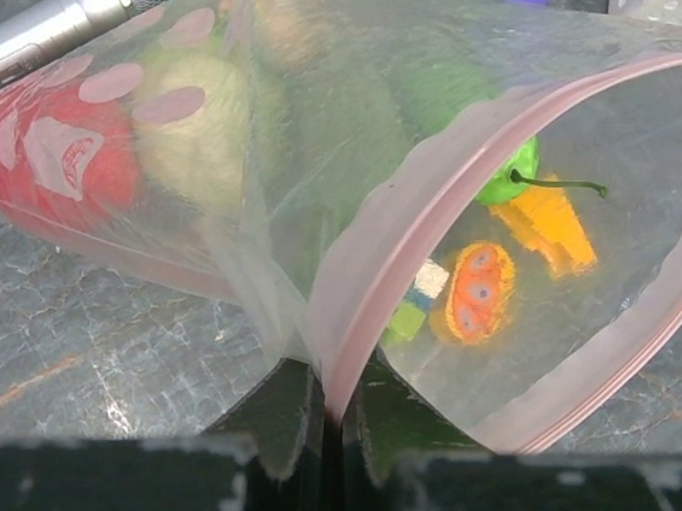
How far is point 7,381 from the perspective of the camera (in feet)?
1.12

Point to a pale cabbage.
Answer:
(195, 138)

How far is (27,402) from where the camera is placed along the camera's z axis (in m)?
0.34

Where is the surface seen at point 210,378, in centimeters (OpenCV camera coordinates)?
(-7.6, 7.2, 36.1)

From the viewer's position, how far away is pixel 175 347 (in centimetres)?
36.1

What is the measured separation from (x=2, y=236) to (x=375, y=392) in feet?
1.07

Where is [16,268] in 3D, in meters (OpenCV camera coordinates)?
(-0.186, 0.008, 0.351)

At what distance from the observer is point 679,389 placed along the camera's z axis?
417mm

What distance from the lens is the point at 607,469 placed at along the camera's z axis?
33 millimetres

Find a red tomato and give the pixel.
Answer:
(53, 159)

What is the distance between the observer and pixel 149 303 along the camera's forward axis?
14.22 inches

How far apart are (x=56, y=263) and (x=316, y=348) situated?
11.42 inches

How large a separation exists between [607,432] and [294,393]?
1.211ft

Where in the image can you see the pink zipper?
(444, 173)

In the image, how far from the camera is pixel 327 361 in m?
0.11

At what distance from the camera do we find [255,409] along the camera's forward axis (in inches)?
3.52

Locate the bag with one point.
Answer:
[301, 81]

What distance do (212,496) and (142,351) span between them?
34.5cm
